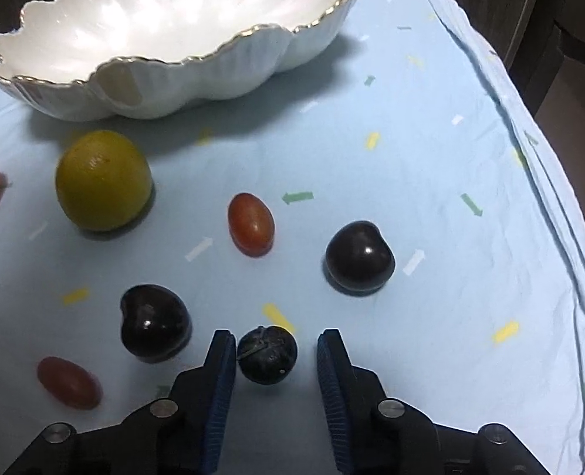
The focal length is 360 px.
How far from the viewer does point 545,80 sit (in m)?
0.46

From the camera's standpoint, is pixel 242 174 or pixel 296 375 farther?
pixel 242 174

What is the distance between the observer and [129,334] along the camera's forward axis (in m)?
0.12

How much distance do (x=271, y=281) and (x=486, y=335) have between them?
9.6cm

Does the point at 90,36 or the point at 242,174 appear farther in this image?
the point at 90,36

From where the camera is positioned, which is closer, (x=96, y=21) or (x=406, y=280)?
(x=406, y=280)

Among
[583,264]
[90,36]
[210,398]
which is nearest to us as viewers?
[210,398]

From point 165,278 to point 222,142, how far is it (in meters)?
0.09

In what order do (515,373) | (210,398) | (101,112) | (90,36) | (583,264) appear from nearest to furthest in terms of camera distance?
1. (210,398)
2. (515,373)
3. (583,264)
4. (101,112)
5. (90,36)

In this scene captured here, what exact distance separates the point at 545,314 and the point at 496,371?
0.136ft

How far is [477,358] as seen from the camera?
0.13 meters

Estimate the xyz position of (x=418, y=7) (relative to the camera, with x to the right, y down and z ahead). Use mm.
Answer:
(133, -239, 306)

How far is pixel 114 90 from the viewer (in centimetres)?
14.7

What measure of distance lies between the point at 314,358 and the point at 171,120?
16.3cm

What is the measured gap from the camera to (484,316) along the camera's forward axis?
140 mm

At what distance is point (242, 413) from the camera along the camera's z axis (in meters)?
0.12

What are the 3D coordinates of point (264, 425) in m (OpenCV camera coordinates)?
(-0.009, 0.068, 0.119)

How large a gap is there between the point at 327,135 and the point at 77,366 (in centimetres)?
17.0

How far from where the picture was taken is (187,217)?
167 millimetres

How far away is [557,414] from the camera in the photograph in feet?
0.38

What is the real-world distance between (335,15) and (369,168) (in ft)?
0.28

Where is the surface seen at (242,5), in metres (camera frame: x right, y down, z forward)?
(-0.044, -0.218, 0.288)

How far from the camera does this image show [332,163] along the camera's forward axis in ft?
0.61
